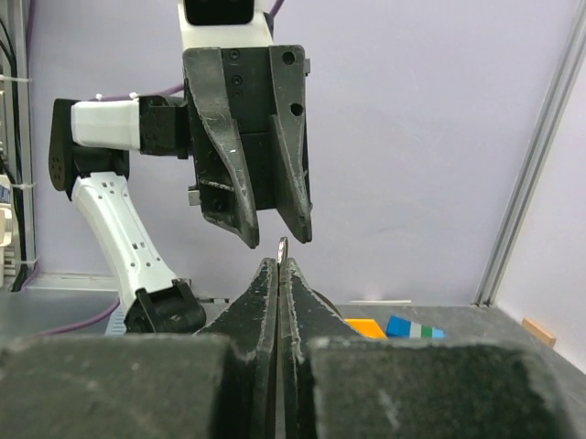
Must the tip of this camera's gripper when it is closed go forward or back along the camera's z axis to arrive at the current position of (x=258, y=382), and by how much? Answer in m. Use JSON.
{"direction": "back", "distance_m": 0.103}

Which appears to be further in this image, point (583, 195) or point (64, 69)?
point (583, 195)

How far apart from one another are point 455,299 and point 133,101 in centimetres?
86.9

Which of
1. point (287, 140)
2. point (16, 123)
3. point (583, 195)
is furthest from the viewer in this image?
point (583, 195)

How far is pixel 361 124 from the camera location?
77.8 centimetres

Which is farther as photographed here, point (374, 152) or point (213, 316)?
point (374, 152)

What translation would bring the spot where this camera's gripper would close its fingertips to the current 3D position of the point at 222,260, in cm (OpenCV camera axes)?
(-14.0, 6.6, 65.4)

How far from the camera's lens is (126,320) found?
45.6cm

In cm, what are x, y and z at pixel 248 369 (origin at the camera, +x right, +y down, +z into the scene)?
(-0.5, 1.6, 4.2)

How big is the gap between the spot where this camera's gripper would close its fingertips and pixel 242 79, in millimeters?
136

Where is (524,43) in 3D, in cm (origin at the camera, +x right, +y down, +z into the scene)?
(46.2, -35.3, 79.8)

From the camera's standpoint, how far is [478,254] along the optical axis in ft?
3.114

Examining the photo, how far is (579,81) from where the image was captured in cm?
81.3

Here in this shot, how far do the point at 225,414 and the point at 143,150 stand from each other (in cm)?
38.8

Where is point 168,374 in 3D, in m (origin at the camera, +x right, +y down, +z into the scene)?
(-0.010, 0.012, 0.031)

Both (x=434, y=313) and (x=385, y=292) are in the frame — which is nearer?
(x=434, y=313)

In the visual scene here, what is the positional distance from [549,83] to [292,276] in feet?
3.112

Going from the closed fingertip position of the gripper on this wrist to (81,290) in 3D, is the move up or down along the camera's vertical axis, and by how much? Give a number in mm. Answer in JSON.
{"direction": "down", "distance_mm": 111}

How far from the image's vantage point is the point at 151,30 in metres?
0.638

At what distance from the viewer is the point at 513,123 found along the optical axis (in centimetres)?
85.1

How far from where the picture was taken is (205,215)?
0.244m

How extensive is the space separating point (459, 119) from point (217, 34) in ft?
2.312

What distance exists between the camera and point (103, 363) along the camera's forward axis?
0.104 ft

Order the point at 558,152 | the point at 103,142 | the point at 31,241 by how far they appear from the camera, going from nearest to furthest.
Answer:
the point at 103,142, the point at 31,241, the point at 558,152

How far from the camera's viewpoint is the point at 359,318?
70.8 cm

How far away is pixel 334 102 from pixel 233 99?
0.546m

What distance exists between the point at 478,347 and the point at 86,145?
0.558 meters
